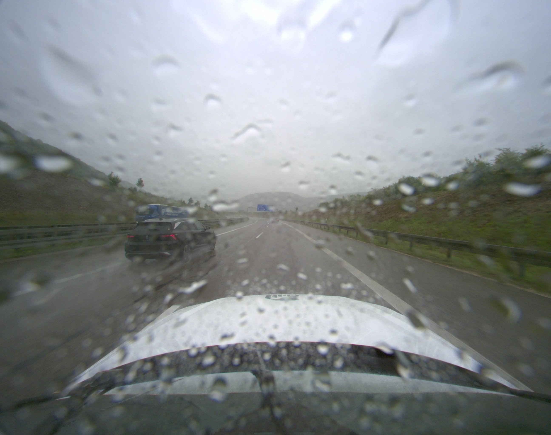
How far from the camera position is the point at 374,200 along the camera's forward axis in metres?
30.4

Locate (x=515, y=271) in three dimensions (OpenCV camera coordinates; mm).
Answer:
(6247, 1435, 5459)

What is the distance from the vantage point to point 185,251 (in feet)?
22.4

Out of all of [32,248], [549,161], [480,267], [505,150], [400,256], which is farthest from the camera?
[505,150]

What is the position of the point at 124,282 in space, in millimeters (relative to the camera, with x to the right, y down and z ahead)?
(-3582, 1513, 4772)

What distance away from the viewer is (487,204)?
37.0ft

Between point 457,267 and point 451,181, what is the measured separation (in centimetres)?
1541

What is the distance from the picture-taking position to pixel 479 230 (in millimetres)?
9676

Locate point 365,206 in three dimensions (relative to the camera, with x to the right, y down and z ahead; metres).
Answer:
(12.83, -1.47, 30.79)

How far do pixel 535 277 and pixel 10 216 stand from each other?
148 feet

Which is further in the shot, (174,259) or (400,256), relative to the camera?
(400,256)

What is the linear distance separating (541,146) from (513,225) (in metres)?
8.33

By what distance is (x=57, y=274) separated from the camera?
4332mm

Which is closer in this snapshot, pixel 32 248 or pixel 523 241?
pixel 523 241

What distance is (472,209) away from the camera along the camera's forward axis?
11655mm

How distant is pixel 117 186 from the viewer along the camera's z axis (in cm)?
6200

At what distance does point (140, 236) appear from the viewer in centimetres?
520

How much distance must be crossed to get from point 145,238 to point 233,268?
2462 mm

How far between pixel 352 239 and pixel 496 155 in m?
11.9

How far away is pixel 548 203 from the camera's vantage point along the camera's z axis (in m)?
8.44

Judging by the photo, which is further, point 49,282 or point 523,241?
point 523,241

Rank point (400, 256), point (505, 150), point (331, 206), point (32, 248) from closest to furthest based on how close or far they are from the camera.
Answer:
point (400, 256)
point (32, 248)
point (505, 150)
point (331, 206)

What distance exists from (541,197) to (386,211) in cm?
1312
